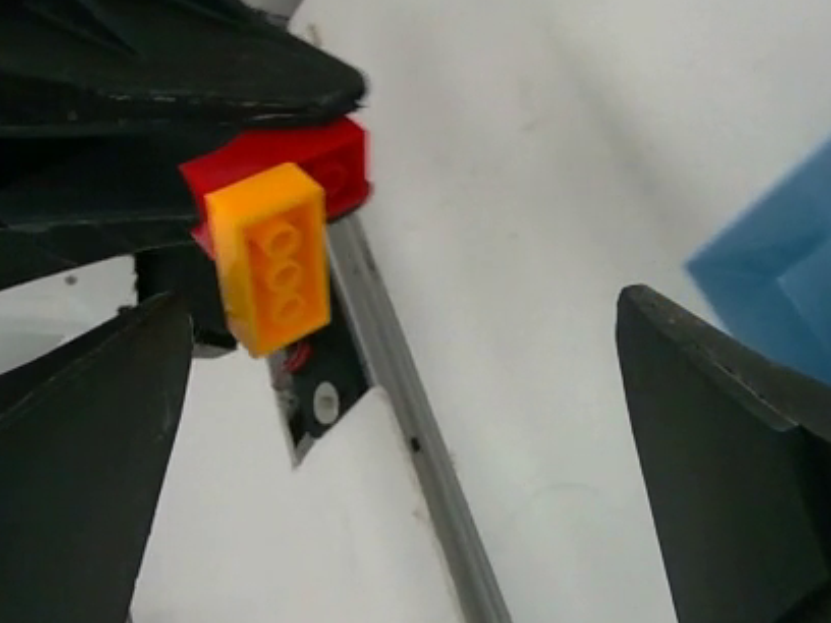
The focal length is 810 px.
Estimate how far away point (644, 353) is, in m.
0.13
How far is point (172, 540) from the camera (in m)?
0.76
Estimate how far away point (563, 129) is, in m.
0.45
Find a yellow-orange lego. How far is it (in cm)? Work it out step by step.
Position in the image: (267, 216)
Opposite edges: (219, 269), (325, 250)
Size in pixels = sqrt((325 - 219)^2 + (269 - 250)^2) = 108 px
Physical size ≈ 1.8 cm
Distance from the camera = focal length * physical size / size in pixels = 810 * 1.8 / 108 = 13.5 cm
